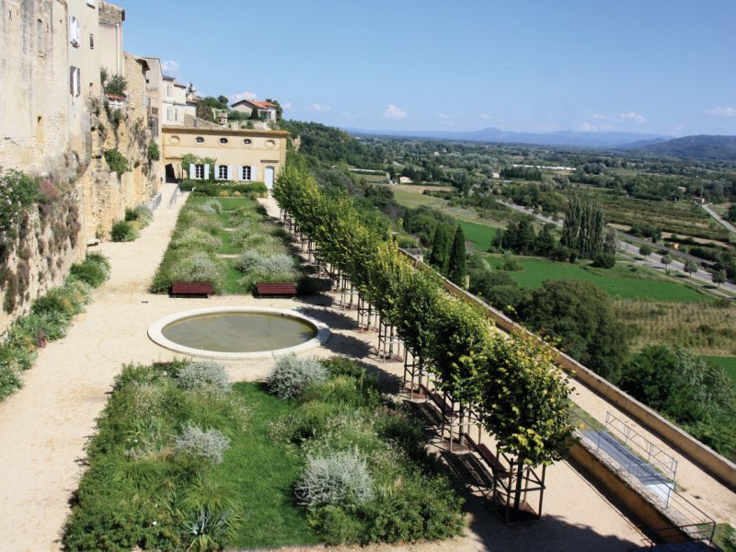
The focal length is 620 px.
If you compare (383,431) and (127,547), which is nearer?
(127,547)

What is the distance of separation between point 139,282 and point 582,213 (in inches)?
2424

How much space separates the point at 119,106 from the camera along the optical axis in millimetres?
30969

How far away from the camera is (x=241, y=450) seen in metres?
11.9

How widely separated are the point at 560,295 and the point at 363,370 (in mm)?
17843

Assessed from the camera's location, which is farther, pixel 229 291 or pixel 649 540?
pixel 229 291

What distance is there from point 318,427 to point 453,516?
3.52 metres

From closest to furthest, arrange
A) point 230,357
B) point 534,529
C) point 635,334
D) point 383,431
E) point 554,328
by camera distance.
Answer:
point 534,529
point 383,431
point 230,357
point 554,328
point 635,334

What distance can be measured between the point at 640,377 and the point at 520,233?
51791 mm

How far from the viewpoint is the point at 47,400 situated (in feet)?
44.1

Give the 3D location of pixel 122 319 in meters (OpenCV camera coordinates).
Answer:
(-7.72, 1.37, 19.37)

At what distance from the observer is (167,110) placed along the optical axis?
55015 millimetres

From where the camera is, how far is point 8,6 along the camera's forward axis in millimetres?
16866

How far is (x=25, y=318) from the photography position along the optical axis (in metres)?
16.8

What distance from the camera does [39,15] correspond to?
19.7 metres

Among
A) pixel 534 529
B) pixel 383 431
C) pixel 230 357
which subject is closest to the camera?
pixel 534 529

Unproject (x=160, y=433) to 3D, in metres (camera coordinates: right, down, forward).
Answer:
(-3.93, 2.98, 11.66)

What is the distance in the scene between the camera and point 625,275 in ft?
222

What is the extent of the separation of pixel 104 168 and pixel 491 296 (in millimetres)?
22169

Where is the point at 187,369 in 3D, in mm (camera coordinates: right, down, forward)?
(-4203, 2169, 14340)

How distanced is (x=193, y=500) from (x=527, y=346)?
5954 mm

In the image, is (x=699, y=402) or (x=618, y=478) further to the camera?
(x=699, y=402)

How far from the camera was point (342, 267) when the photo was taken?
21.5 metres
